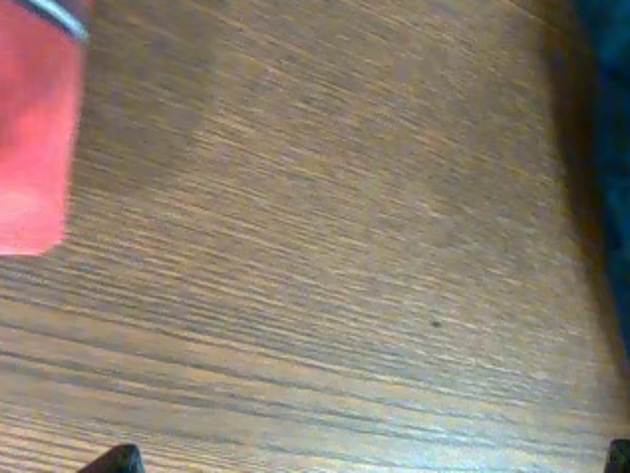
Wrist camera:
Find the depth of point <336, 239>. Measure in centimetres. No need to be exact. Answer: 21 cm
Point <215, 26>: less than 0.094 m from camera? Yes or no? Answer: No
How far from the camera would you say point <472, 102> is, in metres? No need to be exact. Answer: 0.22 m
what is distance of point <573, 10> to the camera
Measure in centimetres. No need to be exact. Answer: 23 cm
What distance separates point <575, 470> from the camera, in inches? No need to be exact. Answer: 9 in
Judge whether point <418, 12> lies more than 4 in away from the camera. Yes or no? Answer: Yes
